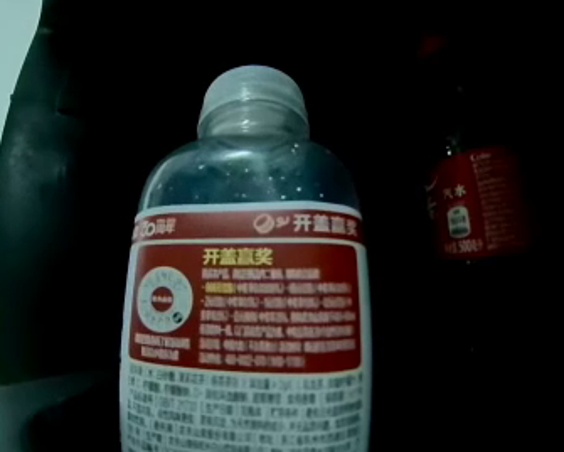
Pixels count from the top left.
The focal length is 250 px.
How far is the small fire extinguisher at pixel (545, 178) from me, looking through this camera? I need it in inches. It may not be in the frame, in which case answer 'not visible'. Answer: not visible
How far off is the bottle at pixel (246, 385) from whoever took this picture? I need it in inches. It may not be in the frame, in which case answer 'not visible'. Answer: It's about 2.5 inches away.
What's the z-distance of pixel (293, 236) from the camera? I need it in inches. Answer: Close to 3.1 inches.
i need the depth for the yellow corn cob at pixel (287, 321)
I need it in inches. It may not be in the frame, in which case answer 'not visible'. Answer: not visible
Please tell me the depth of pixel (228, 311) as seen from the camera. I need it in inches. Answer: Close to 2.8 inches.
